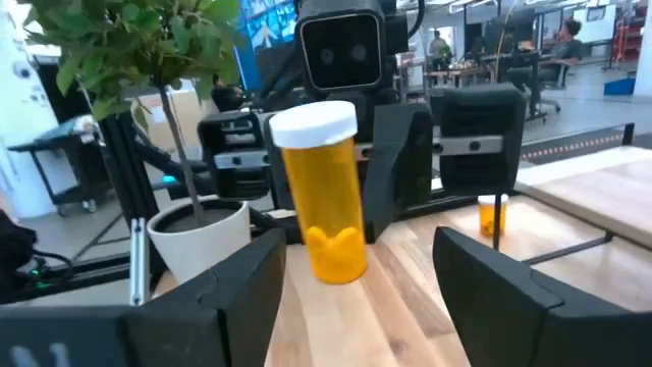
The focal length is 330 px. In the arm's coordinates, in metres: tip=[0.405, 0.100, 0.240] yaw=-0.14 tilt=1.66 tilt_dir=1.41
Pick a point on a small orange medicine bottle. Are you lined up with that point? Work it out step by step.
Small orange medicine bottle: at (313, 127)
Going straight down, the gripper lands at: (360, 239)
Offset right in the picture ≈ -0.008 m
Offset up in the picture ≈ -0.009 m (measured in the arm's xy plane; from this camera angle, the point appears above the landing spot)
Picture right, in the arm's axes = (cos(yaw), sin(yaw)) = (cos(-0.14), sin(-0.14)) = (0.990, -0.140)
Picture up, in the arm's axes = (-sin(yaw), cos(yaw)) = (0.140, 0.990)
Move = offset right × picture right + offset up × picture up = -0.008 × (0.990, -0.140) + (-0.009) × (0.140, 0.990) = (-0.009, -0.008) m
Goal = tip + move = (0.405, 0.100) + (-0.009, -0.008) = (0.396, 0.092) m
Distance to move = √((-0.009)² + (-0.008)²) = 0.012 m
Lined up (within 0.02 m)? 0.012 < 0.02, so yes
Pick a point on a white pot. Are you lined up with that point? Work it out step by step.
White pot: at (196, 249)
Going straight down, the gripper lands at: (360, 239)
Offset right in the picture ≈ -0.202 m
Offset up in the picture ≈ 0.281 m (measured in the arm's xy plane; from this camera angle, the point appears below the landing spot)
Picture right, in the arm's axes = (cos(yaw), sin(yaw)) = (cos(-0.14), sin(-0.14)) = (0.990, -0.140)
Picture up, in the arm's axes = (-sin(yaw), cos(yaw)) = (0.140, 0.990)
Move = offset right × picture right + offset up × picture up = -0.202 × (0.990, -0.140) + 0.281 × (0.140, 0.990) = (-0.161, 0.306) m
Goal = tip + move = (0.405, 0.100) + (-0.161, 0.306) = (0.244, 0.406) m
Distance to move = √((-0.161)² + 0.306²) = 0.346 m
Lined up (within 0.02 m)? 0.346 ≥ 0.02, so no
